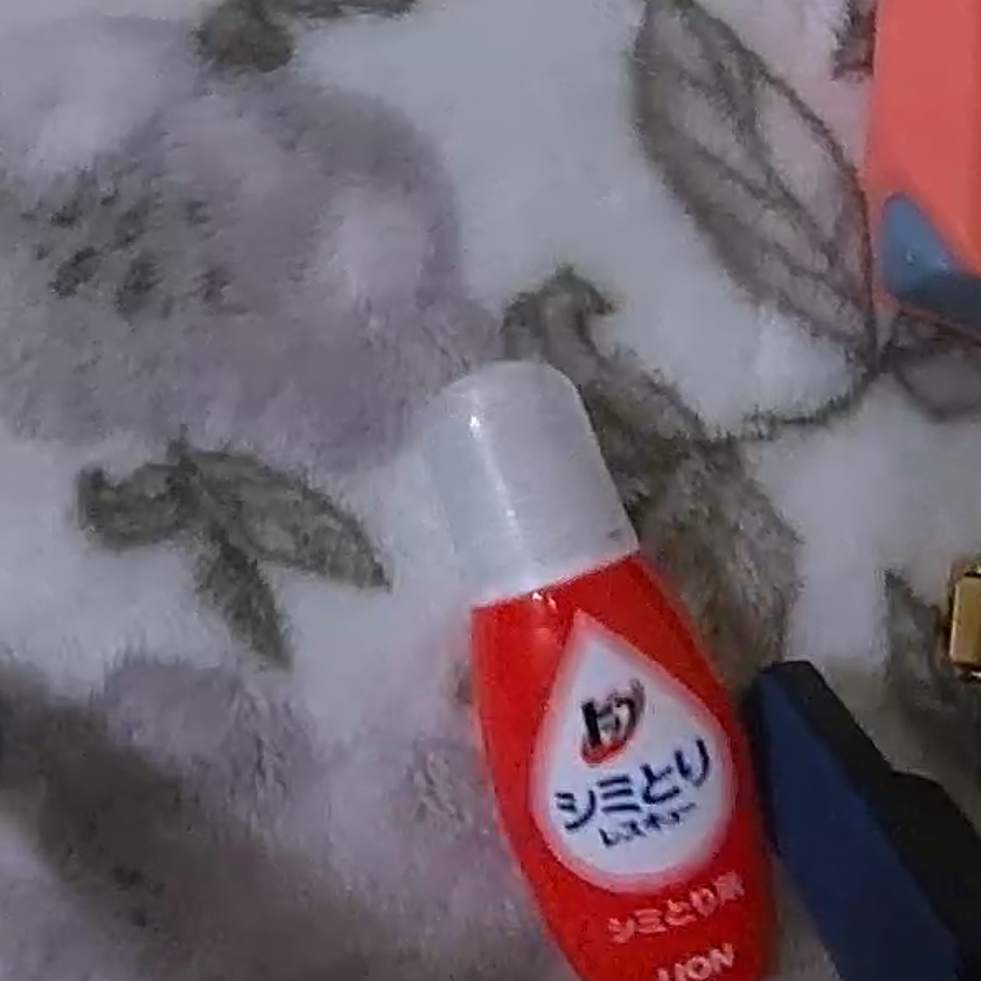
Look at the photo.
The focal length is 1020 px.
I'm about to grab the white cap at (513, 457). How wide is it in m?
around 0.018 meters
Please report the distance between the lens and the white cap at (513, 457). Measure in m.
around 0.105 meters
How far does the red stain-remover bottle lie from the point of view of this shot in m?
around 0.096 meters
